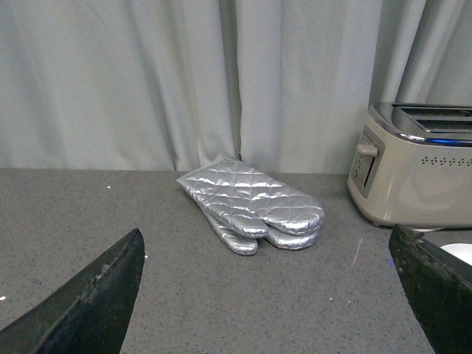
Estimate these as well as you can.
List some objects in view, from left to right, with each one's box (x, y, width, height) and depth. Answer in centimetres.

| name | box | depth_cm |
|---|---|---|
| white curtain | [0, 0, 472, 173] | 58.5 |
| silver oven mitt | [178, 157, 146, 92] | 54.4 |
| silver oven mitt | [199, 206, 120, 50] | 46.7 |
| beige toaster | [347, 103, 125, 126] | 45.1 |

